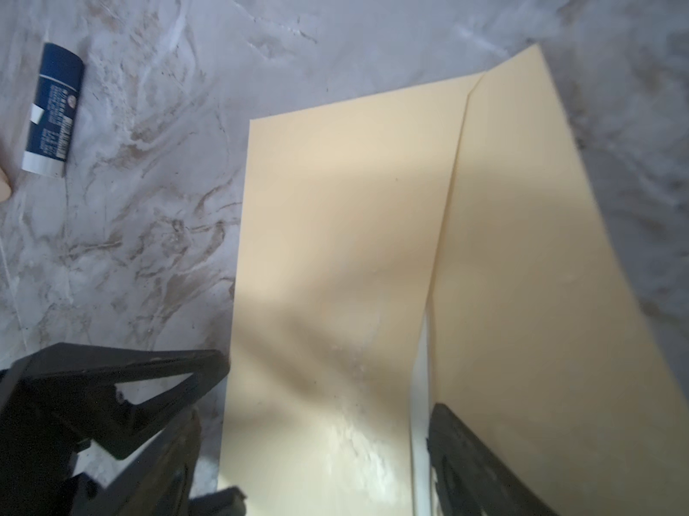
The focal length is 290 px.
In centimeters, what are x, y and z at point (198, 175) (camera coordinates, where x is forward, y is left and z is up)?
(16.4, 8.7, 4.6)

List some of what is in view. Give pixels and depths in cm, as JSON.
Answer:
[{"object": "thin pale strip", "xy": [418, 419], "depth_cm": 11.1}]

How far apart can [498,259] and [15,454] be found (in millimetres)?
187

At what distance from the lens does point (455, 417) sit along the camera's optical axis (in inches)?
3.52

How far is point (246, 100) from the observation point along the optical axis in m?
0.153

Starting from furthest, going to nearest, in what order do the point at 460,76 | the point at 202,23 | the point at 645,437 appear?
the point at 202,23 → the point at 460,76 → the point at 645,437

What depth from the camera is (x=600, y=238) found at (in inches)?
3.72

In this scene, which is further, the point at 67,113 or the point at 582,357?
the point at 67,113

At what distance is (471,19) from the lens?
0.369 feet

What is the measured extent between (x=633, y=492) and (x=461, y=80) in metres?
0.128

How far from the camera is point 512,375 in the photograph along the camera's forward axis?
101 millimetres

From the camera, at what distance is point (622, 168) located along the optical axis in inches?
3.72

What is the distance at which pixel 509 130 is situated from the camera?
4.15 inches

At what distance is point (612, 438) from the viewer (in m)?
0.091

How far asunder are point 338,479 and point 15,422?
0.422 ft

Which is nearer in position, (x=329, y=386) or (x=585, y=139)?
(x=585, y=139)

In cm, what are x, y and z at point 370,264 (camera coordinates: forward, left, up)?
(12.1, -1.0, -0.3)

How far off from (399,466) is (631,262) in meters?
0.097
